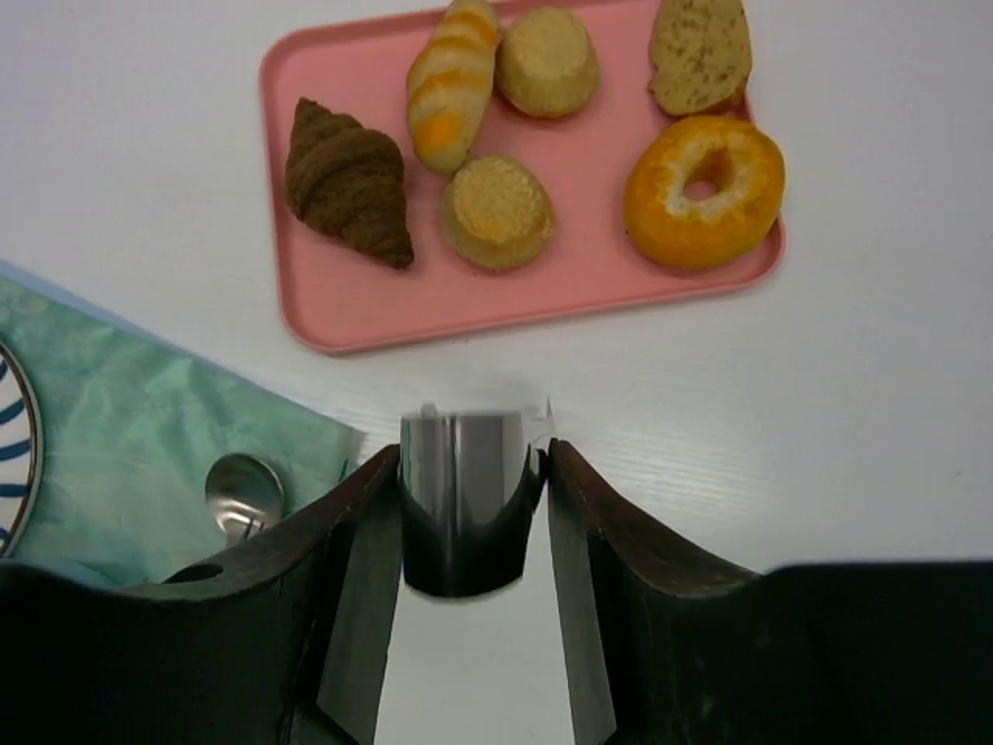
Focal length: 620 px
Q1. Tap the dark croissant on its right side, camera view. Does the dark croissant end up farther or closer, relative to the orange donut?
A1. farther

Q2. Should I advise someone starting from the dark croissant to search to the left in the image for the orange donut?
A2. no

